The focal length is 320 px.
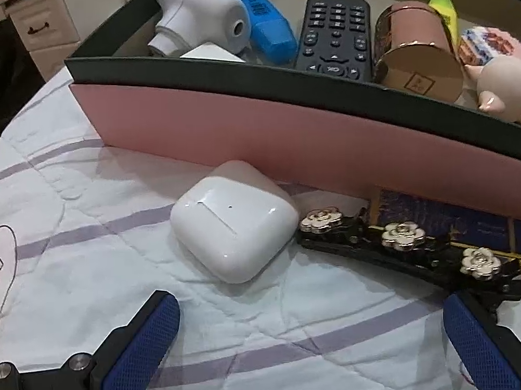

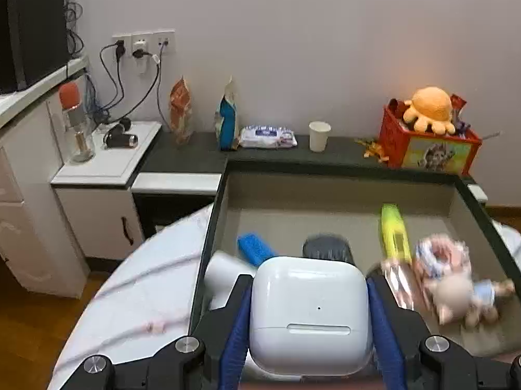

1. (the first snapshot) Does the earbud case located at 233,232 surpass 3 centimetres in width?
yes
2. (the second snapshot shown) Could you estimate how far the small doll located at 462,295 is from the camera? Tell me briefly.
Maybe 25.0 centimetres.
